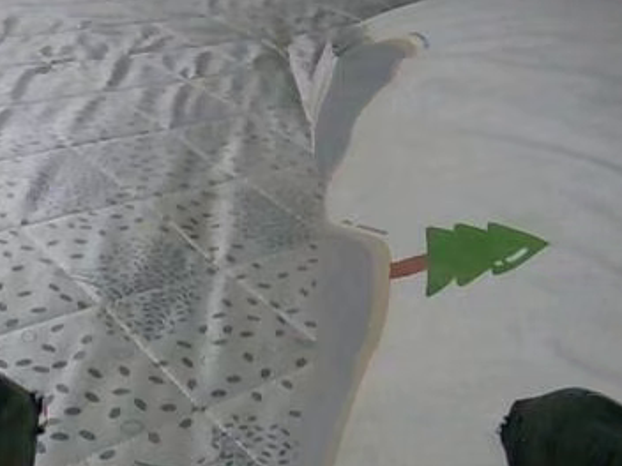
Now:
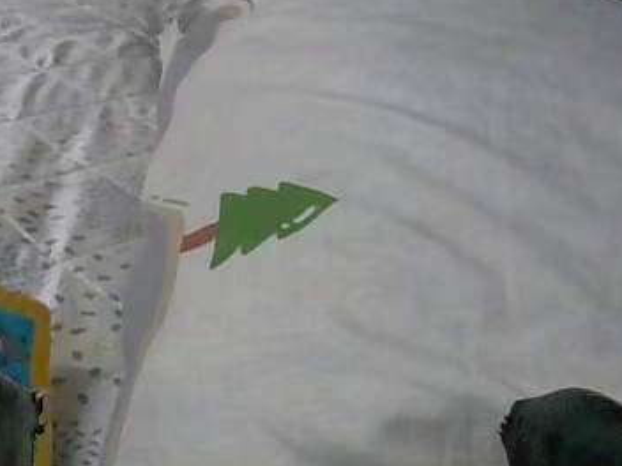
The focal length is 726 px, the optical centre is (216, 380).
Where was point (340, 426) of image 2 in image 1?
hidden
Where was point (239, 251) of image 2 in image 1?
[454, 283]
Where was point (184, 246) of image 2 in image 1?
[394, 273]
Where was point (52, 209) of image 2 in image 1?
[210, 217]
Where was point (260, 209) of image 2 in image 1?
[471, 245]
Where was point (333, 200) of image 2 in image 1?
[544, 243]
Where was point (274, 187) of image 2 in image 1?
[482, 227]
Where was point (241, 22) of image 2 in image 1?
[420, 60]
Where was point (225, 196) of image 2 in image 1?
[430, 230]
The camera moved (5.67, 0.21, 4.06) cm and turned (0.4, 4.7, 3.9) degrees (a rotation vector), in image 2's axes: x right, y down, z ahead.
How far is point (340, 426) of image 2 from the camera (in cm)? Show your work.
In image 1: hidden, so can't triangulate
Estimated depth: about 18.5 cm
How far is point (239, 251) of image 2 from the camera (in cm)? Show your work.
In image 1: (454, 283)
Lens distortion: small
Corrected for the turn = (454, 283) rotated by (-0.4, -4.7, -3.9) degrees = (383, 277)
Parallax in x = 383 - 239 = 144 px
Pixels from centre = 383 - 216 = 167 px
Depth = (focal length * move right - pixels from centre * move ahead) / parallax = (726 * 5.67 - 167 * 4.06) / 144 = (4116.42 - 678.02) / 144 = 3438.4 / 144 = 23.9 cm
